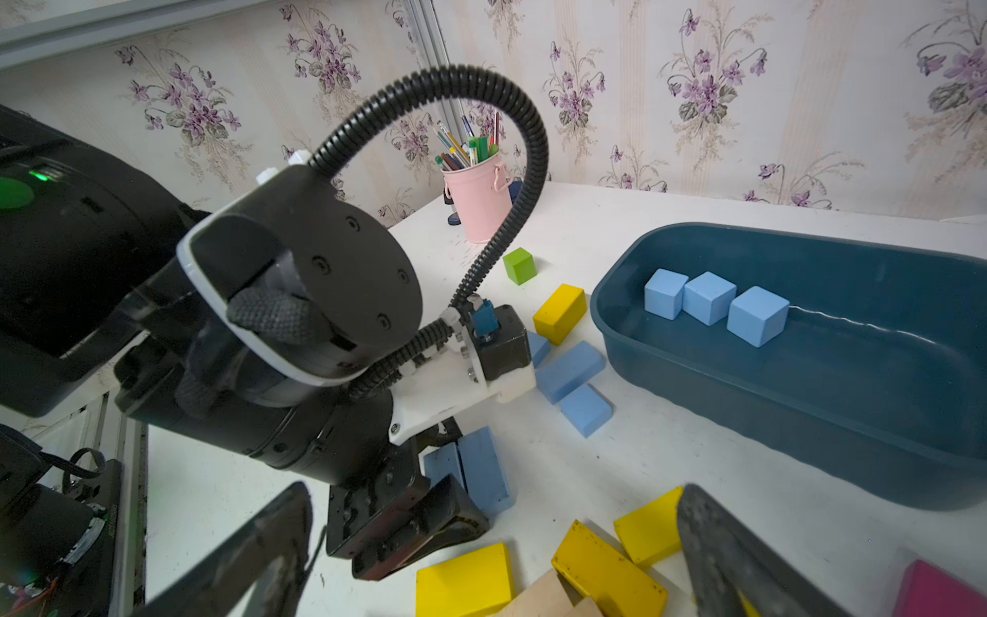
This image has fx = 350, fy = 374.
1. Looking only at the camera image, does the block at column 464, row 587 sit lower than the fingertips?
Yes.
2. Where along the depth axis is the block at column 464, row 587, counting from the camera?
Depth: 215 millimetres.
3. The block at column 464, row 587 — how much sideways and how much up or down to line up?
Move 21 millimetres left and 154 millimetres down to align with the block at column 464, row 587.
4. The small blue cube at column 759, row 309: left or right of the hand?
The small blue cube at column 759, row 309? right.
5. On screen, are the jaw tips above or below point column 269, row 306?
The jaw tips appear below point column 269, row 306 in the picture.
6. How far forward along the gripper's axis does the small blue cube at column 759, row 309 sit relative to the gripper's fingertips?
Approximately 196 millimetres.
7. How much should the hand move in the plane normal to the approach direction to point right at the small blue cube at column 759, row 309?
Aligning the claw with the small blue cube at column 759, row 309 in the gripper's own frame takes 216 millimetres right and 43 millimetres down.
